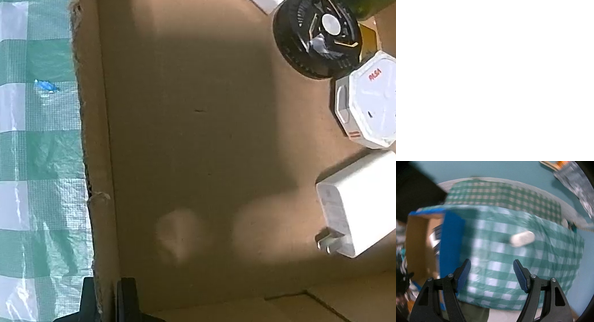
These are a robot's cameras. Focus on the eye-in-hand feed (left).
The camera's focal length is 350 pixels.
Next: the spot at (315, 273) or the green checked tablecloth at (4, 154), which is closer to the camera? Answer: green checked tablecloth at (4, 154)
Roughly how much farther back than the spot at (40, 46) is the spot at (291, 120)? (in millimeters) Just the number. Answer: 32
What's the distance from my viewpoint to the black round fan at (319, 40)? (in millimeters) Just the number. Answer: 202
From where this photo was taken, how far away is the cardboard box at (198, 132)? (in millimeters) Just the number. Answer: 211
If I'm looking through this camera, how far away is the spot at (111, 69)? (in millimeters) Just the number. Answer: 201
